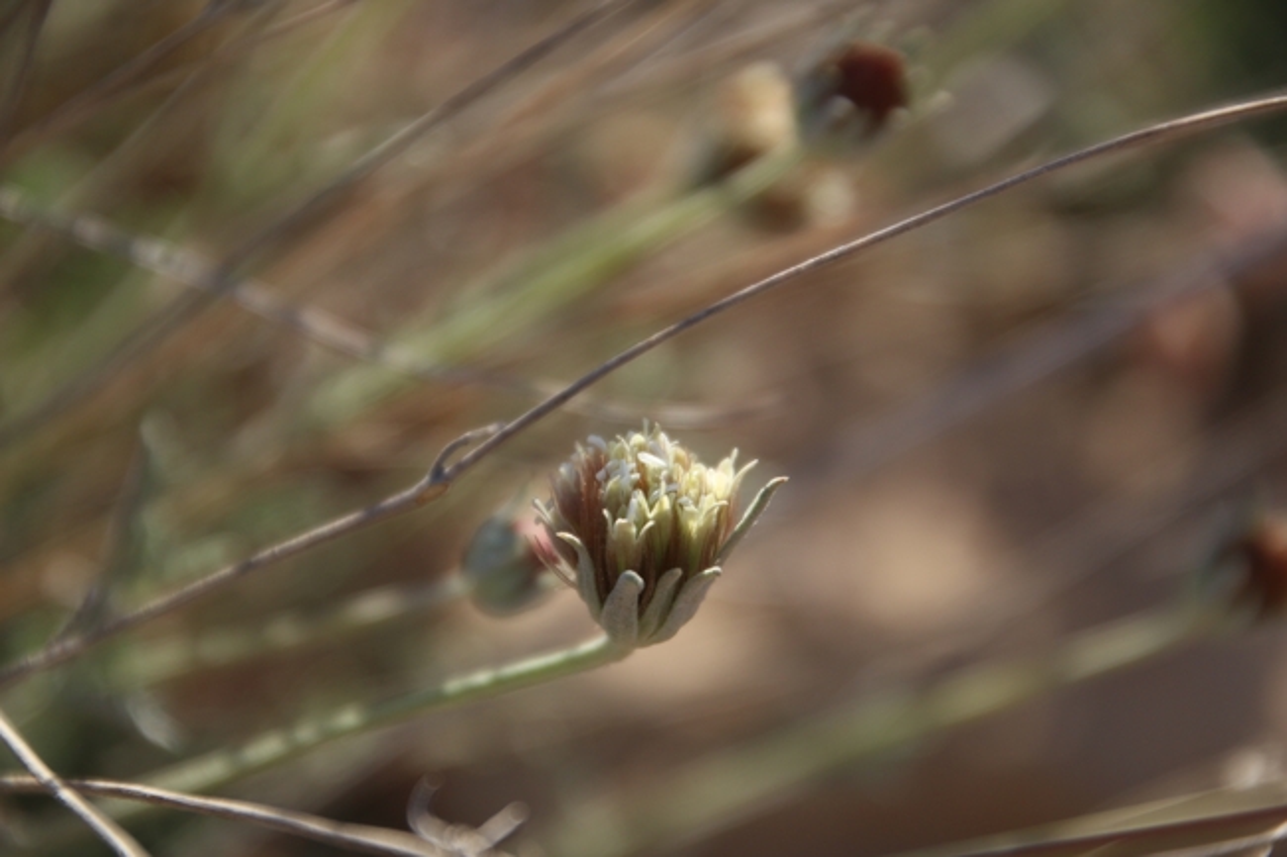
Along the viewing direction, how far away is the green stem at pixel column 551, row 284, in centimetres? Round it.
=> Close to 19 centimetres.
